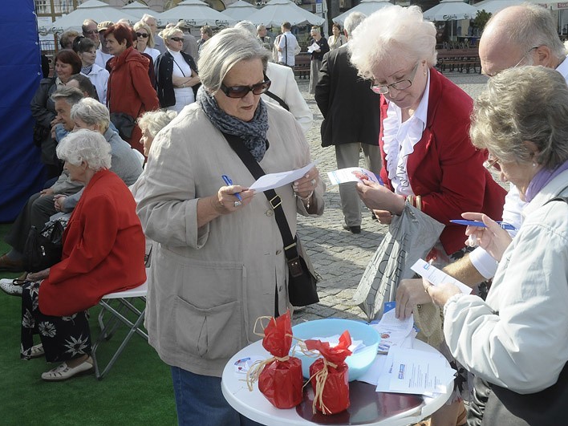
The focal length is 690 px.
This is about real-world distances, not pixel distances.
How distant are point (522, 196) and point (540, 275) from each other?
39cm

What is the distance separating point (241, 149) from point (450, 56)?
78.9 feet

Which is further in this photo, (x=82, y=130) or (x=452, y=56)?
(x=452, y=56)

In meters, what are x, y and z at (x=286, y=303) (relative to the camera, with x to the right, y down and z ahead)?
(0.01, 0.37, 2.82)

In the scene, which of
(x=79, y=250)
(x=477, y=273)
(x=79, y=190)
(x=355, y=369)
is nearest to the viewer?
(x=355, y=369)

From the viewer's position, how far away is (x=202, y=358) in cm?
265

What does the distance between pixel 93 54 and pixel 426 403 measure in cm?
743

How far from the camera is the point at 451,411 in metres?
3.33

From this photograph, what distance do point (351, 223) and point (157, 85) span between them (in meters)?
3.00

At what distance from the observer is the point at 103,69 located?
8625 millimetres

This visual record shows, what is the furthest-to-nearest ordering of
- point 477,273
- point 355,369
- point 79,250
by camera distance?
point 79,250, point 477,273, point 355,369

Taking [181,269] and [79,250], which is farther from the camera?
[79,250]

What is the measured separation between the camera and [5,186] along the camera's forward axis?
315 inches

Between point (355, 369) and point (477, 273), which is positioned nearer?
point (355, 369)

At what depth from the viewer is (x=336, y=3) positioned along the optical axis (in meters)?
39.0

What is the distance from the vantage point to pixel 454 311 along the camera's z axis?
2004 millimetres

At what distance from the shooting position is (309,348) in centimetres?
217

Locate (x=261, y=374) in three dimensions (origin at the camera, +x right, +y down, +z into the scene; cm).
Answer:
(-7, 50, 213)

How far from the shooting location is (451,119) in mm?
2872

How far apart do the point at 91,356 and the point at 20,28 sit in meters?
4.67

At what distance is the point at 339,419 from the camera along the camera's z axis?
6.70 feet

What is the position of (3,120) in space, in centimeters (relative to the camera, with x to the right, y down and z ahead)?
(-320, -105, 792)

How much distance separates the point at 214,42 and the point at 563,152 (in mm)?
1347
